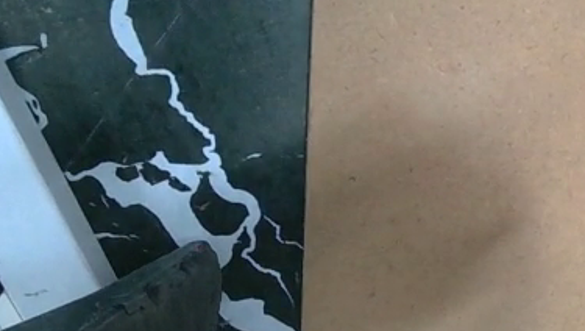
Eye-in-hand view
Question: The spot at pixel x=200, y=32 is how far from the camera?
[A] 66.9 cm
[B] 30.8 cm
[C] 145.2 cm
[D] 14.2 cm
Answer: [D]

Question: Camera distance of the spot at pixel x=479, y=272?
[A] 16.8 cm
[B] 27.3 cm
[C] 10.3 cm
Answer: [A]

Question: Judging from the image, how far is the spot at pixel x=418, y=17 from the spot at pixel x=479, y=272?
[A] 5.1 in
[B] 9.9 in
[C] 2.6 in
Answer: [C]

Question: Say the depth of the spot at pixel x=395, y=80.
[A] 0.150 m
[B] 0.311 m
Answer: [A]

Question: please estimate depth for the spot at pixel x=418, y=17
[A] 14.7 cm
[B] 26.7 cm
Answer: [A]

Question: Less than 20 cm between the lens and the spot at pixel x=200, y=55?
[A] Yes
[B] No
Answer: [A]

